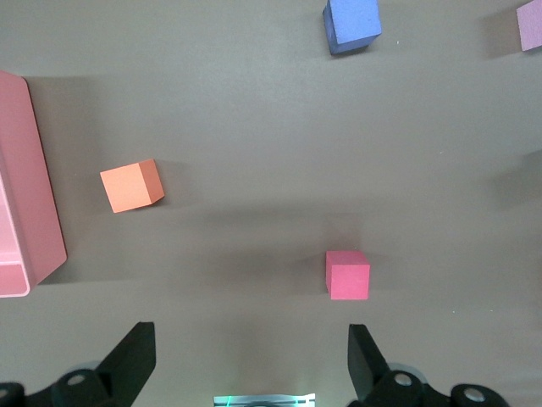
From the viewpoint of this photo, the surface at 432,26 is 47.3 centimeters away.
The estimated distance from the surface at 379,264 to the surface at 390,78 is 30.0 centimeters.
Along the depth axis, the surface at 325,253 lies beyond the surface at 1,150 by 12.5 centimeters.
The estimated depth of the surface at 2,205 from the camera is 54.1 centimeters.
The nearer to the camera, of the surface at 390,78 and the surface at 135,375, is the surface at 135,375.
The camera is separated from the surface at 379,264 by 56.0 centimeters.
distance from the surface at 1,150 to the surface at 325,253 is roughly 49.1 centimeters
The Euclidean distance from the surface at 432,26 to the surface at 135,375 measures 55.5 centimeters.
